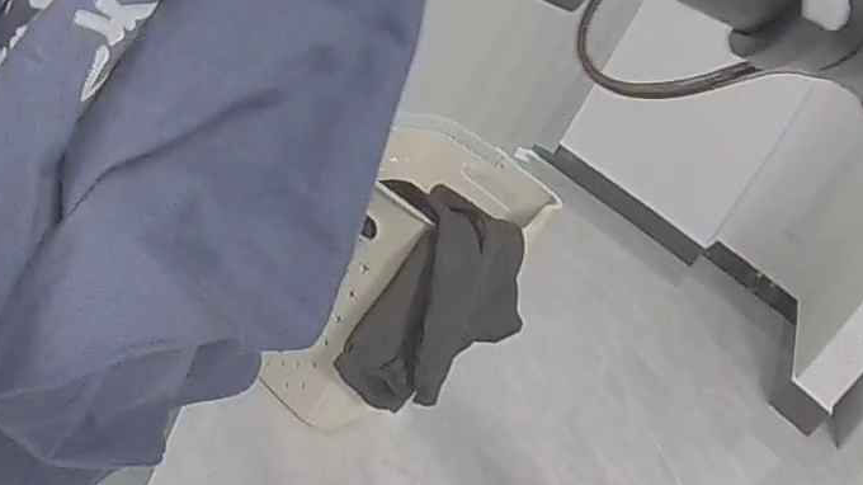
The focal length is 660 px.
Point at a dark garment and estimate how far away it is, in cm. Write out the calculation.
Location: (446, 301)
Endpoints: (409, 399), (479, 208)
Size in pixels = sqrt((479 - 409)^2 + (399 - 208)^2) = 203 px
True size: about 22.1 cm
Distance from the camera = focal length * true size / size in pixels = 660 * 22.1 / 203 = 71.9 cm
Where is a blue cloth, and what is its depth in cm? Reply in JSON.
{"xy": [133, 71], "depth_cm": 14.5}
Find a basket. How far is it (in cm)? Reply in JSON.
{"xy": [429, 152], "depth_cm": 106.5}
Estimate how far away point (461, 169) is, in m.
1.049
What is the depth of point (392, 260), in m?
0.693
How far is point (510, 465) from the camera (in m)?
0.938
